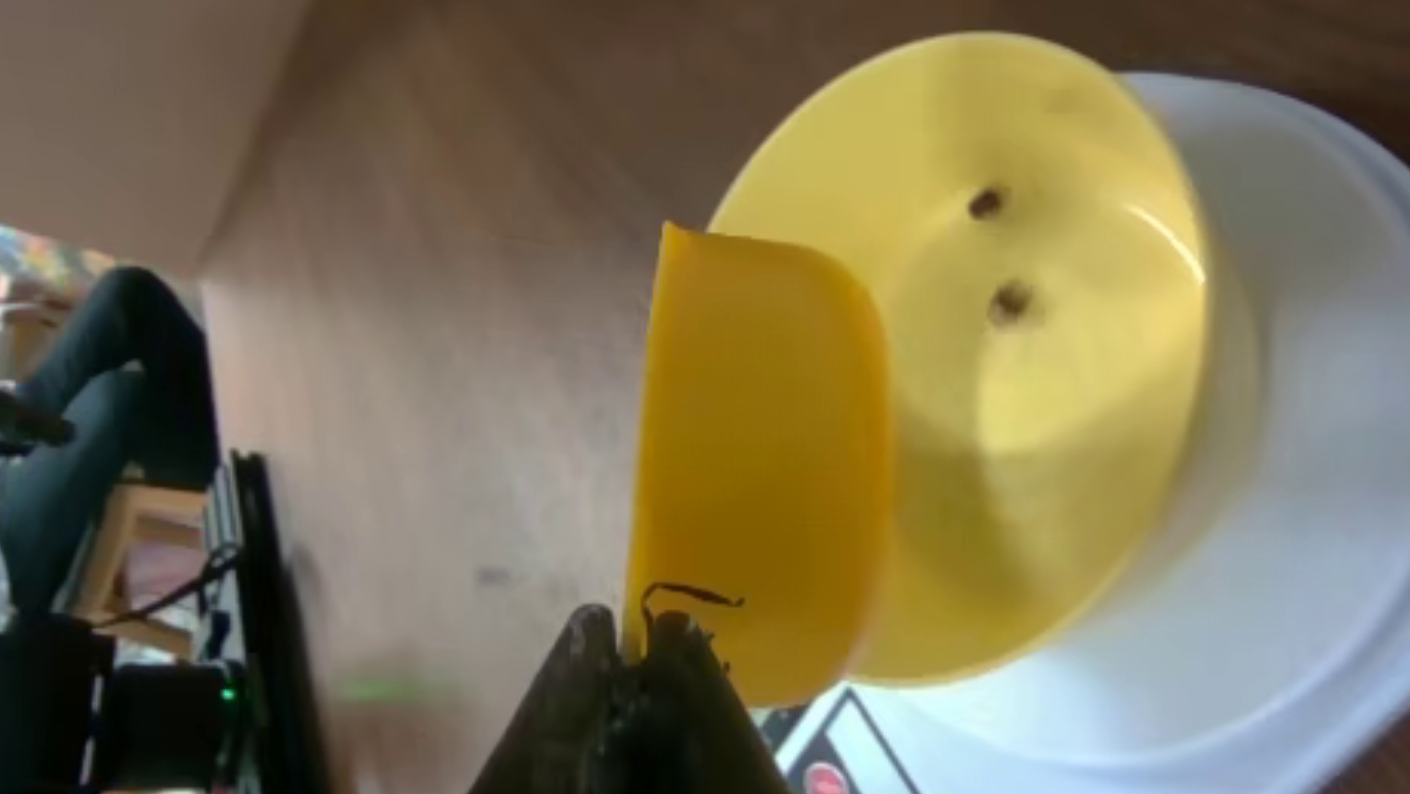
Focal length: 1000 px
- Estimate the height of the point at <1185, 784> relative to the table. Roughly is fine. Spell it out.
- Three centimetres
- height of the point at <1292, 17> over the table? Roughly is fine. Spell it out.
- Zero centimetres
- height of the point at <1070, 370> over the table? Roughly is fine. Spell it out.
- Four centimetres
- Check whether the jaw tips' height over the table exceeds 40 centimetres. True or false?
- False
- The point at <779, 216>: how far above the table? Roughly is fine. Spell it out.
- Eight centimetres
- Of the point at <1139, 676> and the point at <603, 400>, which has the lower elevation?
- The point at <603, 400>
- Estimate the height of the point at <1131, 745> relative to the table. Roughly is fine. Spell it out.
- Four centimetres
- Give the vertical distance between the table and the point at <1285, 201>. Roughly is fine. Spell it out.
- Four centimetres
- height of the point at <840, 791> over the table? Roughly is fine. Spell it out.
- Two centimetres
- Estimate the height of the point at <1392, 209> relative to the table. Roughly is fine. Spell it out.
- Four centimetres
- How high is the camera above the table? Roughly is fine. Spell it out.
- Twenty-three centimetres
